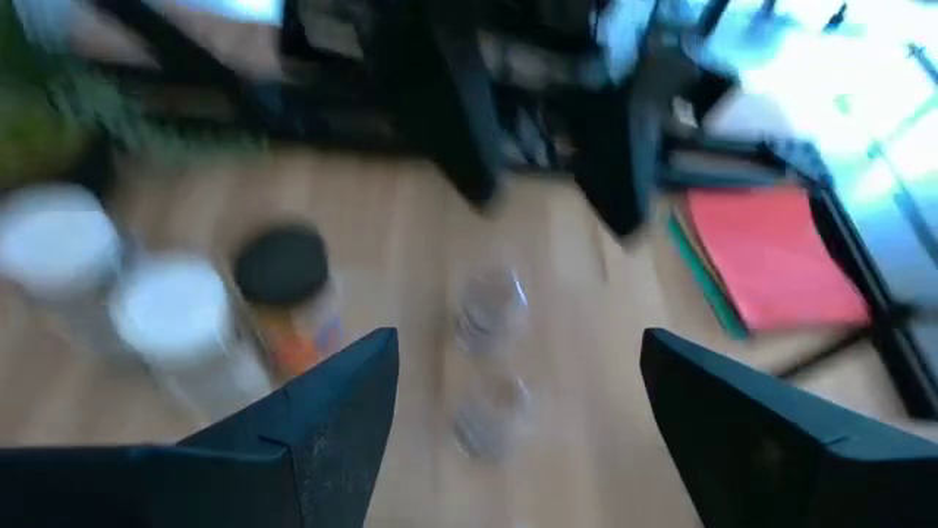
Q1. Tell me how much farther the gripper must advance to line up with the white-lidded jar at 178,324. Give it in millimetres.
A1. roughly 89 mm

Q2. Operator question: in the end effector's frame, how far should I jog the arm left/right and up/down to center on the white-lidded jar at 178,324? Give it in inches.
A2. left by 5.6 in / down by 1.6 in

